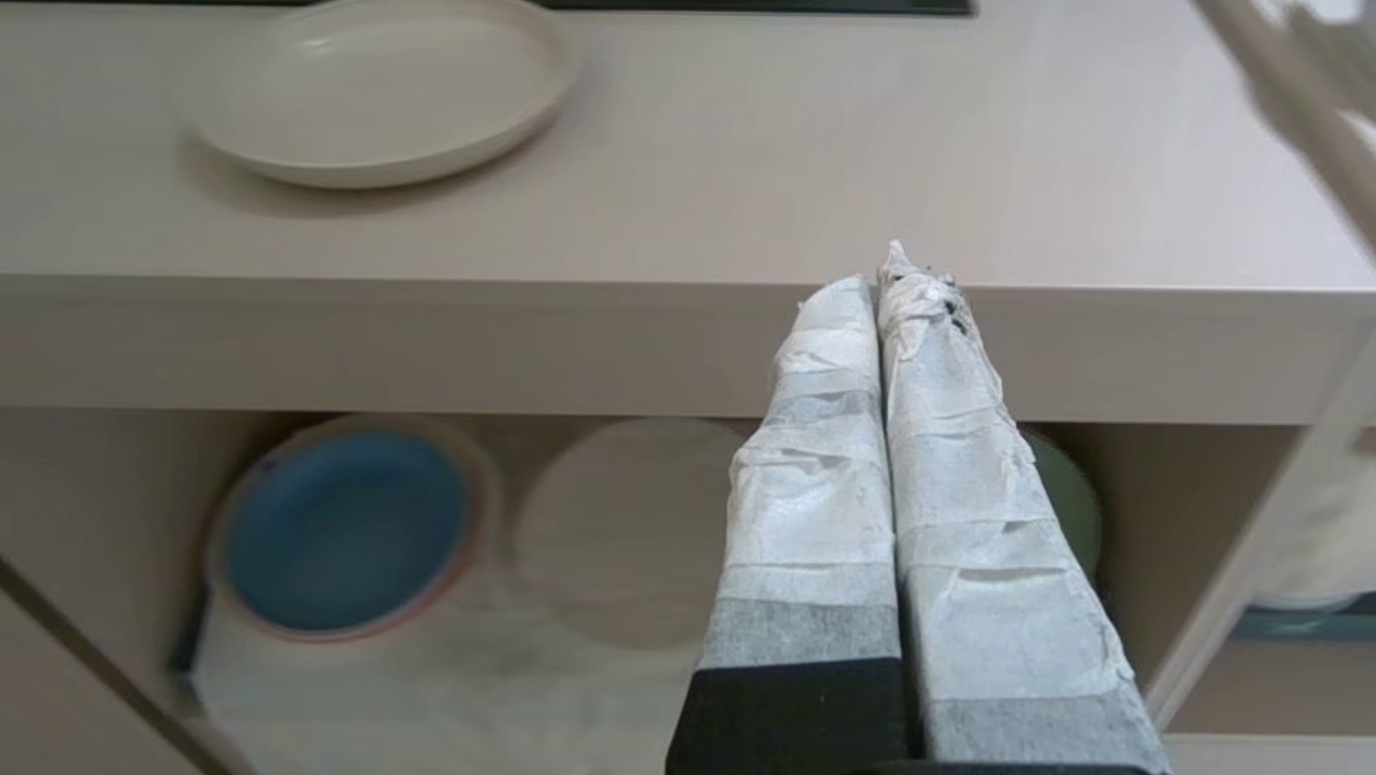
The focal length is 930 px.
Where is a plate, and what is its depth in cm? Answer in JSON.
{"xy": [383, 85], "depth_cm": 51.9}
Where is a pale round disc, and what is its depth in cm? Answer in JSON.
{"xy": [632, 533], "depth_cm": 80.8}
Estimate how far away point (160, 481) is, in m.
0.727
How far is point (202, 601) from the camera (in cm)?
78.2
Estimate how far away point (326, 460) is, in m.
0.825
